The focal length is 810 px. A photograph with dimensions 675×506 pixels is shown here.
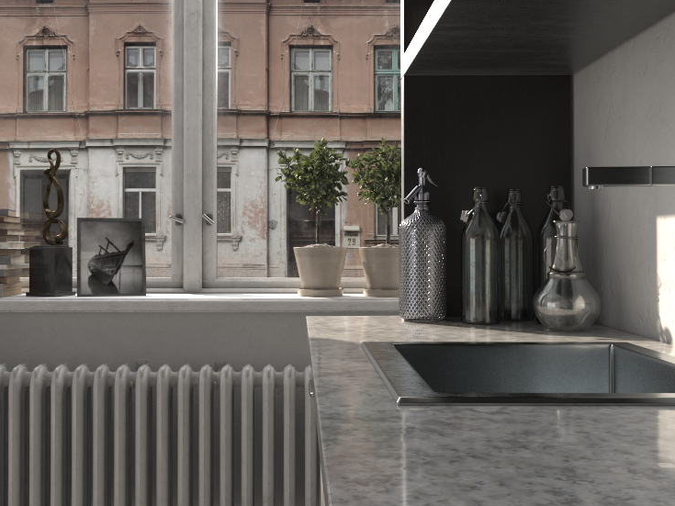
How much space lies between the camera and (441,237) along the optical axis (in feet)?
6.06

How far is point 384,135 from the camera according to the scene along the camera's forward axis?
9.36 feet

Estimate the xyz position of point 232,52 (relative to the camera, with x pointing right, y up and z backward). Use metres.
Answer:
(-0.37, 0.70, -2.82)

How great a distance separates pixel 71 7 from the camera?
2.79 meters

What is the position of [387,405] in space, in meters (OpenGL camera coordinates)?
(0.05, -0.17, -0.91)

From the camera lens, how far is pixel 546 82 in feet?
6.47

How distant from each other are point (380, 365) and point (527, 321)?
790mm

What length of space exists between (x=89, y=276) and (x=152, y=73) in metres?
0.75

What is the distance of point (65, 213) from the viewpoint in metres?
2.80

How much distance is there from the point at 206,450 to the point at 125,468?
250mm

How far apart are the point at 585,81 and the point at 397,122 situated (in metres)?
1.02

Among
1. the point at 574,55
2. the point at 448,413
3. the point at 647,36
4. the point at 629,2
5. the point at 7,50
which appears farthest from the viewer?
the point at 7,50

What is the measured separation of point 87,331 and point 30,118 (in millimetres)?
803

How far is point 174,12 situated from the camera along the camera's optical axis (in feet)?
9.16

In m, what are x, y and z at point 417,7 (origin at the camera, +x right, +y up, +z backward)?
(0.19, 0.59, -1.96)

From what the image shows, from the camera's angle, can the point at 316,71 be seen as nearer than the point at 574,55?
No

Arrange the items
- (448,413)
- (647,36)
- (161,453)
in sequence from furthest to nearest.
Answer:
(161,453) → (647,36) → (448,413)

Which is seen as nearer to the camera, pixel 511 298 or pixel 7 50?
pixel 511 298

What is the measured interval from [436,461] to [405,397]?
0.24 m

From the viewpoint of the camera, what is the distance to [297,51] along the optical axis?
2834mm

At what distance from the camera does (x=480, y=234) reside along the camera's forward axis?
1.79 m

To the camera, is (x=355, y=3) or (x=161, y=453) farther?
(x=355, y=3)

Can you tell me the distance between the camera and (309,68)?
2.84 m
